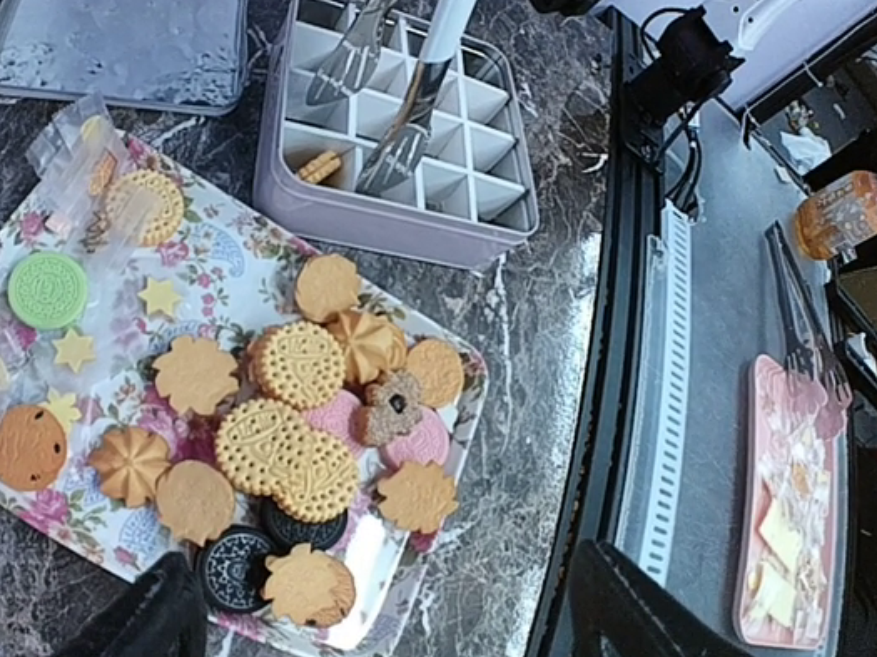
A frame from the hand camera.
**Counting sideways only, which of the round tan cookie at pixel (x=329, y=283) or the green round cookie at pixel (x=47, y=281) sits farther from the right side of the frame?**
the green round cookie

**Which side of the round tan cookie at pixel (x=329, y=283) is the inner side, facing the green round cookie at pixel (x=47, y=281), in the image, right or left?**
left

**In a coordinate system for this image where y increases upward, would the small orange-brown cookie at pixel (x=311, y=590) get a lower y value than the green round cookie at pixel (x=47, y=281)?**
yes

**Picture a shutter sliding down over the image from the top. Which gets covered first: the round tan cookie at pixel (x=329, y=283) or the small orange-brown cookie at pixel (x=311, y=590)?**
the round tan cookie

